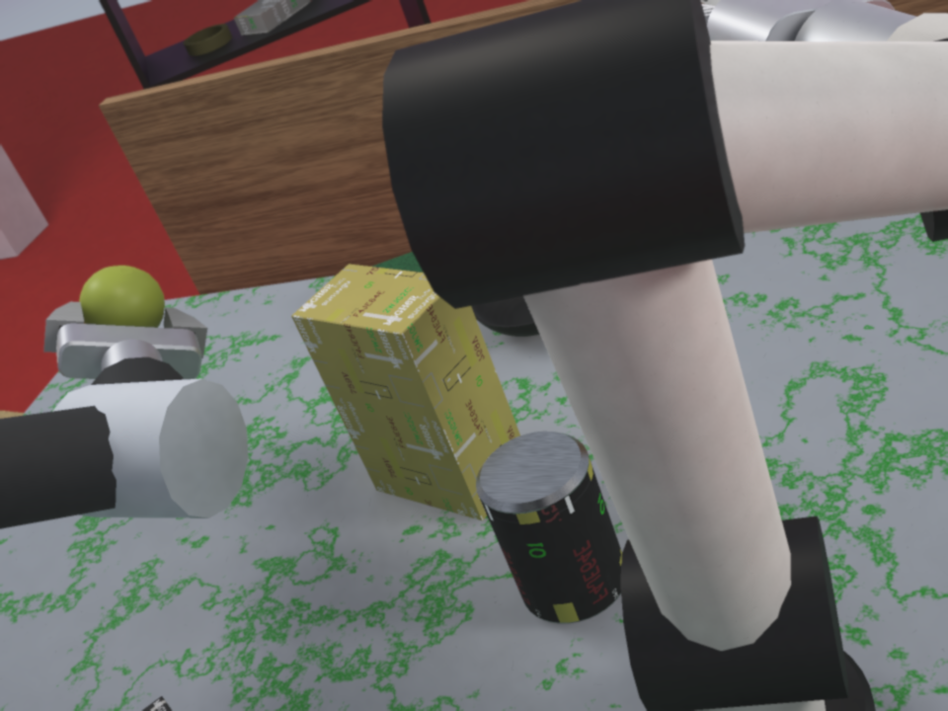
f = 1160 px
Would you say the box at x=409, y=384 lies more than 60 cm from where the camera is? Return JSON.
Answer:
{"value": true}
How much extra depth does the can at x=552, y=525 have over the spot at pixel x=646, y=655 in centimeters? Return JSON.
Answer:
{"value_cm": 15.1}
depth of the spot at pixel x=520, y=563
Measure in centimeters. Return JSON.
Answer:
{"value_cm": 73.5}
